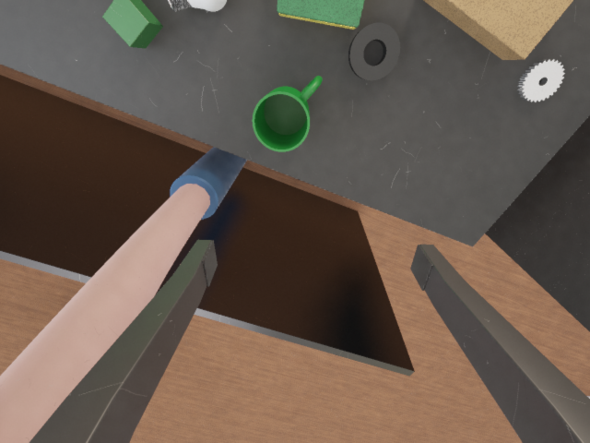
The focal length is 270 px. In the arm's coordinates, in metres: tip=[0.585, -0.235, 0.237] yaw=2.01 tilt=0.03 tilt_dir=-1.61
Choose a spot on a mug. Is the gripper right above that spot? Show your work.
Mug: at (284, 116)
Where the gripper would land: (308, 128)
Offset right in the picture ≈ -0.040 m
Offset up in the picture ≈ 0.000 m
Picture right, in the arm's axes = (cos(yaw), sin(yaw)) = (cos(2.01), sin(2.01)) = (-0.425, 0.905)
Picture up, in the arm's axes = (-sin(yaw), cos(yaw)) = (-0.905, -0.425)
Move = offset right · picture right + offset up · picture up = -0.040 · (-0.425, 0.905) + 0.000 · (-0.905, -0.425) = (0.017, -0.036) m
Goal = tip + move = (0.585, -0.235) + (0.017, -0.036) = (0.602, -0.271) m
Distance to move = √(0.017² + (-0.036)²) = 0.040 m
Lined up (within 0.02 m)? 0.040 ≥ 0.02, so no
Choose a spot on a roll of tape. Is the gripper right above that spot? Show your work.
Roll of tape: at (388, 54)
Where the gripper would land: (308, 128)
Offset right in the picture ≈ 0.109 m
Offset up in the picture ≈ 0.088 m
Picture right, in the arm's axes = (cos(yaw), sin(yaw)) = (cos(2.01), sin(2.01)) = (-0.425, 0.905)
Picture up, in the arm's axes = (-sin(yaw), cos(yaw)) = (-0.905, -0.425)
Move = offset right · picture right + offset up · picture up = 0.109 · (-0.425, 0.905) + 0.088 · (-0.905, -0.425) = (-0.126, 0.061) m
Goal = tip + move = (0.585, -0.235) + (-0.126, 0.061) = (0.459, -0.174) m
Distance to move = √((-0.126)² + 0.061²) = 0.140 m
Lined up (within 0.02 m)? 0.140 ≥ 0.02, so no
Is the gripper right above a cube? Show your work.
Cube: at (133, 22)
Where the gripper would land: (308, 128)
Offset right in the picture ≈ -0.235 m
Offset up in the picture ≈ 0.118 m
Picture right, in the arm's axes = (cos(yaw), sin(yaw)) = (cos(2.01), sin(2.01)) = (-0.425, 0.905)
Picture up, in the arm's axes = (-sin(yaw), cos(yaw)) = (-0.905, -0.425)
Move = offset right · picture right + offset up · picture up = -0.235 · (-0.425, 0.905) + 0.118 · (-0.905, -0.425) = (-0.007, -0.263) m
Goal = tip + move = (0.585, -0.235) + (-0.007, -0.263) = (0.578, -0.498) m
Distance to move = √((-0.007)² + (-0.263)²) = 0.263 m
Lined up (within 0.02 m)? 0.263 ≥ 0.02, so no
